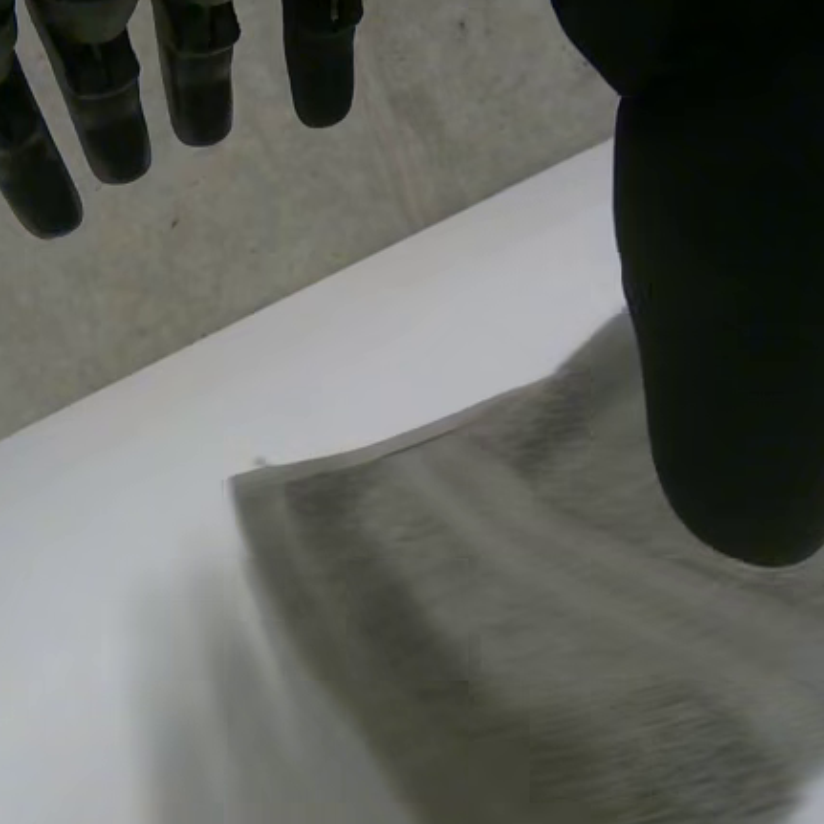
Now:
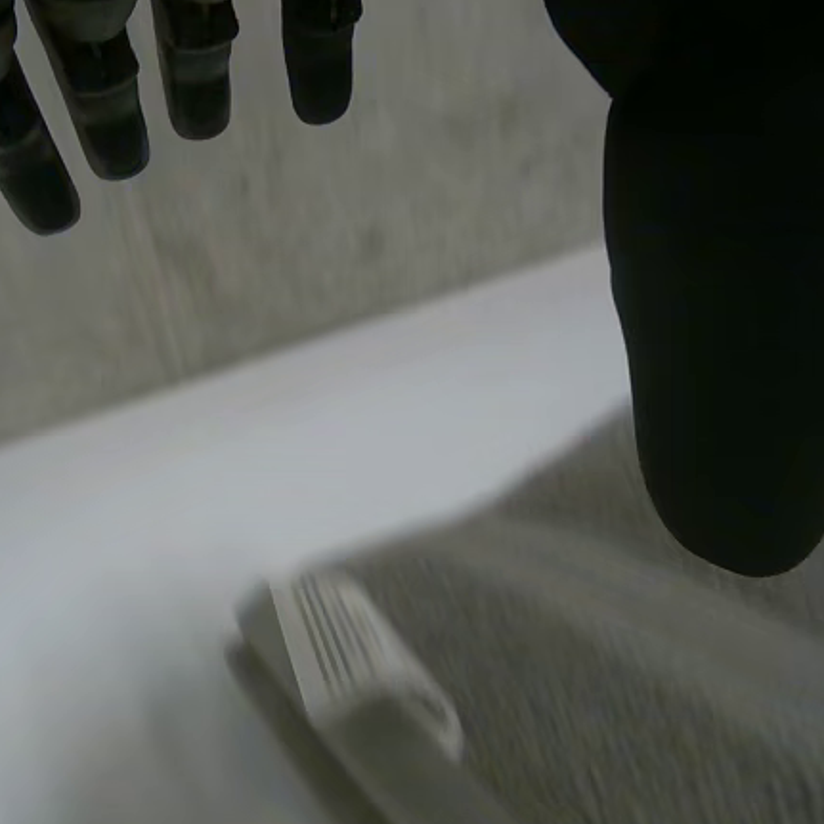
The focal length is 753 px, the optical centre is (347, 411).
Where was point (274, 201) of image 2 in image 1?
[491, 41]
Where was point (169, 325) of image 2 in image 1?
[406, 177]
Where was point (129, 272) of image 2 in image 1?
[368, 130]
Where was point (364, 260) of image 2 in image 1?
[578, 90]
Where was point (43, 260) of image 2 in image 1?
[296, 129]
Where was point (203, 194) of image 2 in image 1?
[427, 43]
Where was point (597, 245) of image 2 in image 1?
hidden
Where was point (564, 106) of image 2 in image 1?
out of view
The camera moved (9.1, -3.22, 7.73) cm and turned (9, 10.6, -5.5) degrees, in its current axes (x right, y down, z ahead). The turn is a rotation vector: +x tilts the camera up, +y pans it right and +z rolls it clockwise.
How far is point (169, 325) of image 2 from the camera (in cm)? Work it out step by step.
Same point in image 1: (406, 177)
Lens distortion: small
With the camera's turn undone = (406, 177) rotated by (-9, -10.6, 5.5) degrees = (282, 302)
Parallax in x = 282 - 169 = 113 px
Pixels from centre = 282 - 347 = -65 px
Depth = (focal length * move right - pixels from centre * move ahead) / parallax = (753 * 9.1 - (-65) * 7.73) / 113 = (6852.3 - (-502.45)) / 113 = 7354.75 / 113 = 65.1 cm
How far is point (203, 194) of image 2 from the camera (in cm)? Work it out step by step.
Same point in image 1: (427, 43)
Lens distortion: small
With the camera's turn undone = (427, 43) rotated by (-9, -10.6, 5.5) degrees = (314, 184)
Parallax in x = 314 - 203 = 111 px
Pixels from centre = 314 - 347 = -33 px
Depth = (focal length * move right - pixels from centre * move ahead) / parallax = (753 * 9.1 - (-33) * 7.73) / 111 = (6852.3 - (-255.09)) / 111 = 7107.39 / 111 = 64.0 cm
